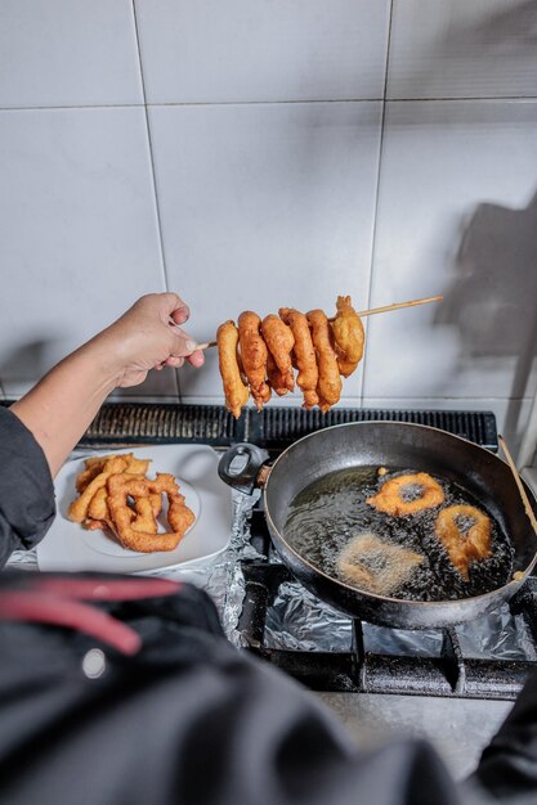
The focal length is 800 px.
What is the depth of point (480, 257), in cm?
90.9
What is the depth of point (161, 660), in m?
0.414
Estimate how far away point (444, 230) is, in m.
0.897
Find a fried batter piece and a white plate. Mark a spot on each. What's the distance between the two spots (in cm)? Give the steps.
Fried batter piece: pixel (325, 360), depth ≈ 79.9 cm
White plate: pixel (120, 558), depth ≈ 84.1 cm
Difference in the image plane ≈ 29.6 cm
Depth difference = 84.1 - 79.9 = 4.2 cm
Total distance = √(difference in the image plane² + depth difference²) = √(29.6² + 4.2²) = 29.9 cm
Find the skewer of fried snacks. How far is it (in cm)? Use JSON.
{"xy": [366, 311], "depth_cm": 82.3}
